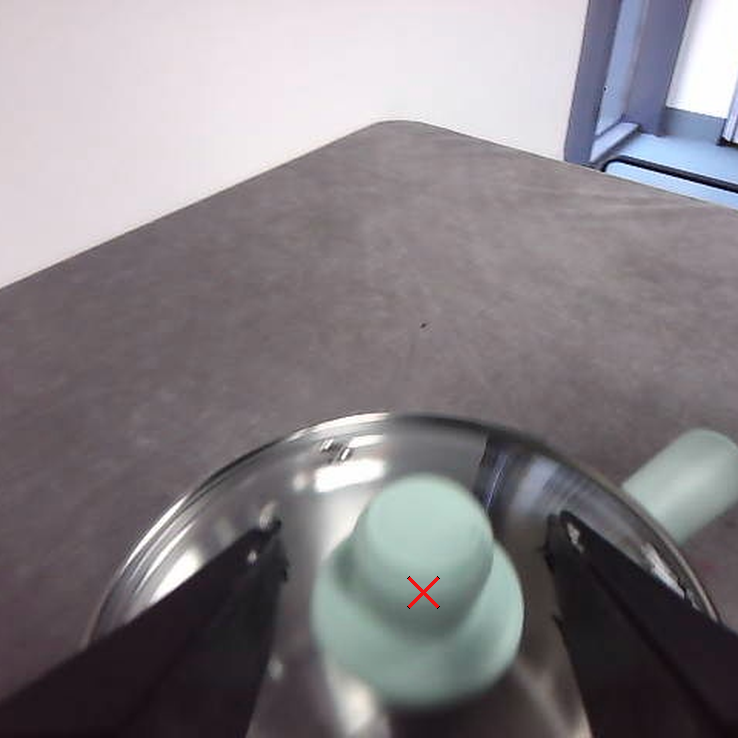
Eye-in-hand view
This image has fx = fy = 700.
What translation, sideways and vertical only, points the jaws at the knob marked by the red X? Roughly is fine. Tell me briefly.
About 0 cm right and 2 cm down.

